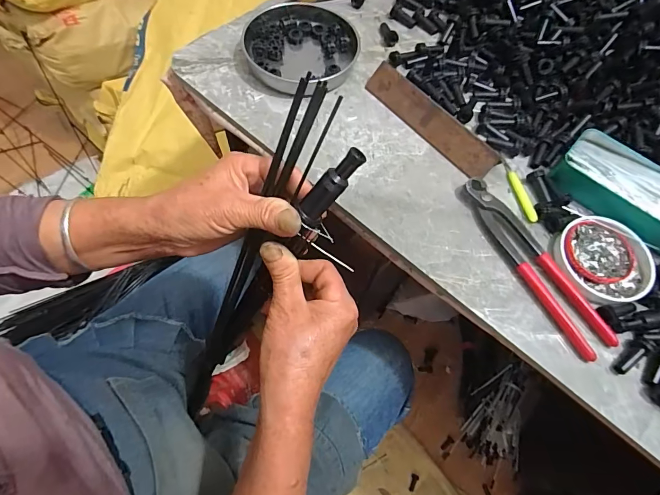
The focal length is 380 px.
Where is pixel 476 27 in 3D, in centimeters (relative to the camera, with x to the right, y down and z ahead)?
(19.6, -29.4, 50.8)

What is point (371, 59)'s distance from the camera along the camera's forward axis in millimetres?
499

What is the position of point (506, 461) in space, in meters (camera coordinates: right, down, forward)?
(0.461, 0.560, 0.994)

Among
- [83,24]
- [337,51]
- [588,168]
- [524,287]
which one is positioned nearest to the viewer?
[524,287]

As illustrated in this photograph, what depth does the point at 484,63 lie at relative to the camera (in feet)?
1.603

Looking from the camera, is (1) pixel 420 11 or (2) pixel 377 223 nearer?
(2) pixel 377 223

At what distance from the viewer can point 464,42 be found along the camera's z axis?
50.5cm

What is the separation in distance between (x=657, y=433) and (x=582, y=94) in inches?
14.69

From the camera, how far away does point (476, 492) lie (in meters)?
0.977

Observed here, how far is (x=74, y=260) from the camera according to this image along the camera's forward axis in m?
0.294

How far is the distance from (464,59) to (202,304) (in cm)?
49.6

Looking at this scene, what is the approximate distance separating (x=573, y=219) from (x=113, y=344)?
0.554 meters

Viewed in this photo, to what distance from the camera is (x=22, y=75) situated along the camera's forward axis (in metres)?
1.505

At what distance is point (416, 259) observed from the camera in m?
0.376

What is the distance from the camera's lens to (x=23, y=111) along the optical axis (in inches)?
58.33

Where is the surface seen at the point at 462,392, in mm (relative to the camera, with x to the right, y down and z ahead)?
(374, 410, 1071)

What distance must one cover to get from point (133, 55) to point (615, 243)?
115.2 centimetres

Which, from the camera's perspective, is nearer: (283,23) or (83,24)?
(283,23)

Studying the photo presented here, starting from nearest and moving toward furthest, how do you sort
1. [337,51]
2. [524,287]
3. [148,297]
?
[524,287]
[337,51]
[148,297]

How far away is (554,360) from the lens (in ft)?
1.126

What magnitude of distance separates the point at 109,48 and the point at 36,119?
752mm

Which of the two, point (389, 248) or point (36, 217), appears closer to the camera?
point (36, 217)

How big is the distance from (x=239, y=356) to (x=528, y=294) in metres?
0.731
